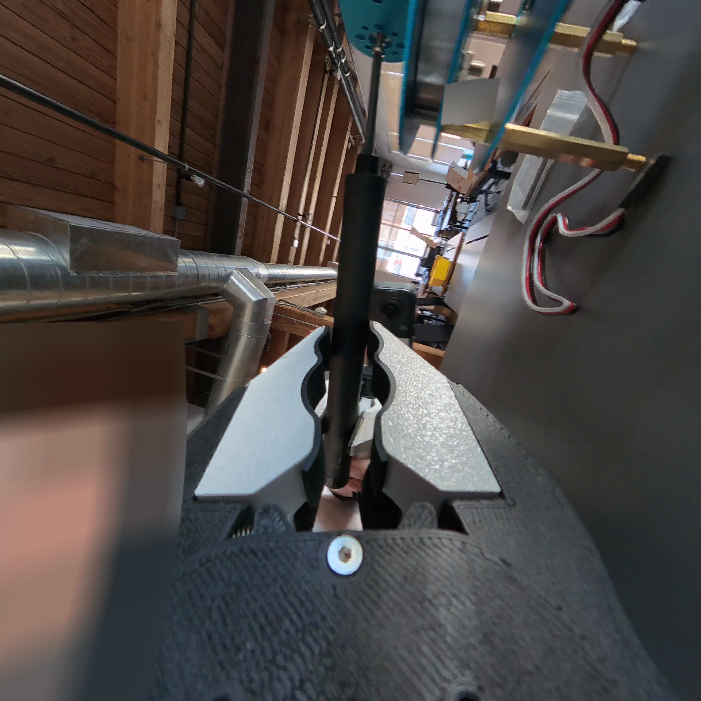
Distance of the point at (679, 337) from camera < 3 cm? nope
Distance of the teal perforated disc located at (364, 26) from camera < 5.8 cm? nope
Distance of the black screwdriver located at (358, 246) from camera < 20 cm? yep
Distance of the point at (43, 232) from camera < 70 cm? nope
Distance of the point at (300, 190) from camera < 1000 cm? yep
